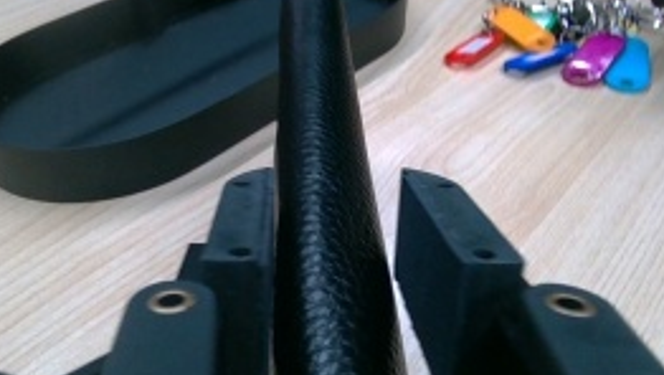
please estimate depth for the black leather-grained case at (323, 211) 9.6 centimetres
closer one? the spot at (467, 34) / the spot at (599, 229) the spot at (599, 229)
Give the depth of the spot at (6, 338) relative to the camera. 18.9 centimetres
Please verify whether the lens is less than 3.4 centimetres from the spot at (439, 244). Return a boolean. false
